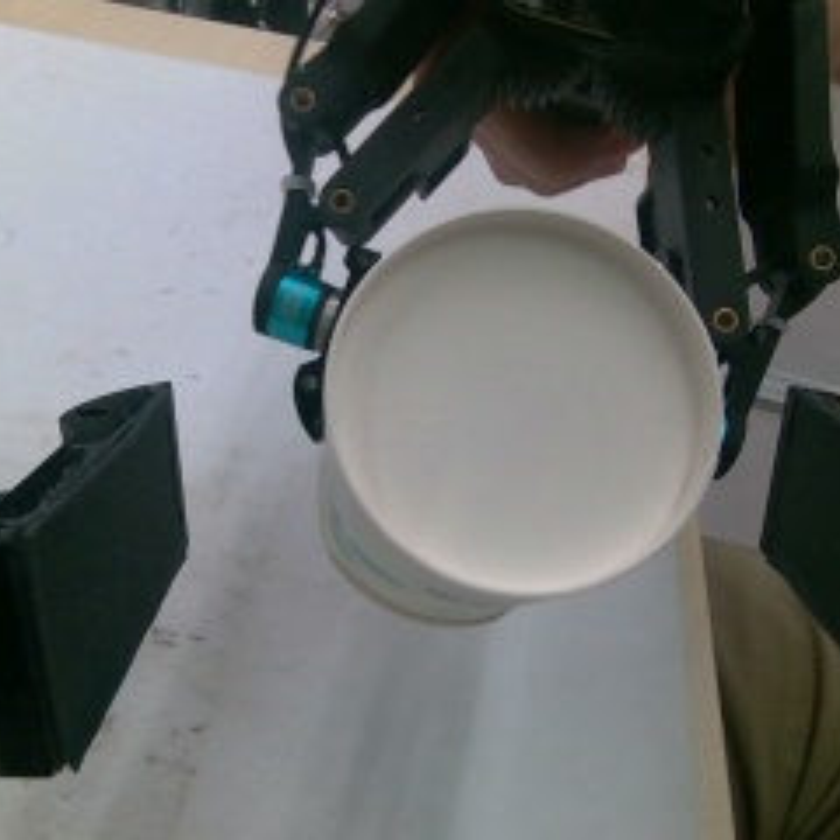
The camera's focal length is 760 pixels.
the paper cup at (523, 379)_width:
6.3 centimetres
